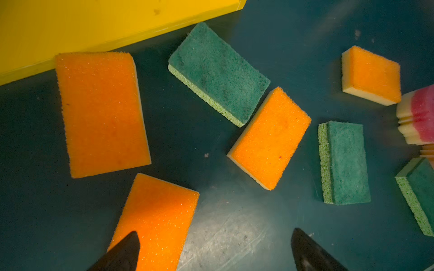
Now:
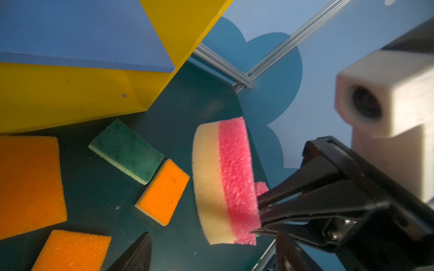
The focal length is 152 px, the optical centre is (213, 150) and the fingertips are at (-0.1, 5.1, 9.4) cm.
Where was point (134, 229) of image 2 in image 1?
[227, 186]
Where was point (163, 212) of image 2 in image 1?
[267, 170]
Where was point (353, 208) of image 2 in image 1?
out of view
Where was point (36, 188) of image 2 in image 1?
[116, 120]
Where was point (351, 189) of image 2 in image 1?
out of view
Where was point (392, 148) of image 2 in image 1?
out of view
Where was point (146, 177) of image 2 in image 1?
[242, 115]
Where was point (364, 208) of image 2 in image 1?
out of view
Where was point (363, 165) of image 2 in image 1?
out of view
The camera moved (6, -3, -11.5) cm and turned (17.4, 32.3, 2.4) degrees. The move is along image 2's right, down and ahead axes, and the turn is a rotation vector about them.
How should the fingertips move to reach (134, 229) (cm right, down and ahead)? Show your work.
Same point in image 1: (227, 186)
Lens distortion: small, but non-square pixels can throw off triangulation
Depth ≈ 27.1 cm
Right of the camera ≈ -14.1 cm
Down from the camera ≈ 13.1 cm
From the fingertips = (right, down, depth) − fingertips = (-14.1, 13.1, 27.1) − (-0.1, 5.1, 9.4) = (-14.0, 8.0, 17.7) cm
Between the fingers? no
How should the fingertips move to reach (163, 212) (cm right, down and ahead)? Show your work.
Same point in image 1: (267, 170)
Lens distortion: small
Without the rotation = (267, 170) rotated by (-17.4, -32.3, -2.4) degrees = (181, 219)
Shift in x = 181 − 163 = 18 px
Pixels from centre = 181 − 213 = -32 px
Depth = (focal length × move right − pixels from centre × move ahead) ÷ shift = (152 × 6 − (-32) × (-11.5)) ÷ 18 = (912 − 368) ÷ 18 = 544 ÷ 18 = 30.2 cm
Right of the camera ≈ -9.9 cm
Down from the camera ≈ 11.4 cm
From the fingertips = (right, down, depth) − fingertips = (-9.9, 11.4, 30.2) − (-0.1, 5.1, 9.4) = (-9.8, 6.3, 20.8) cm
Between the fingers? no
